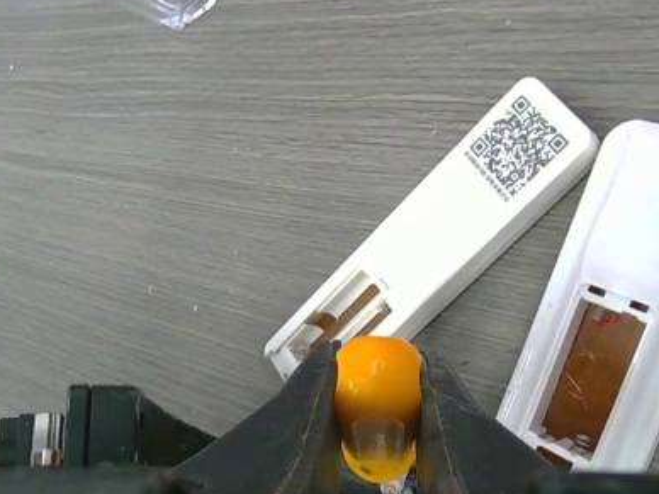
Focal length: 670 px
**Tell me which of the screwdriver at column 377, row 386 and the spot at column 21, row 404 is more distant from the lens.**
the spot at column 21, row 404

**Which is closer: the spot at column 240, row 16, the spot at column 433, row 433?**
the spot at column 433, row 433

**If I'm looking through this camera, how far away is the spot at column 257, row 372? Roughly is fine.**
approximately 299 millimetres

**Taking depth into account, what's the distance between the spot at column 240, row 16 and the screwdriver at column 377, row 386? Roughly is fine.**
approximately 266 millimetres

**depth from camera for the spot at column 379, row 426
Roughly is fine.**
approximately 117 millimetres

**which one is more distant the spot at column 67, row 313 or the spot at column 338, row 257**
the spot at column 67, row 313

**Distance between the spot at column 67, row 313 and the spot at column 257, row 372 please
Roughly is fine.**
approximately 145 millimetres

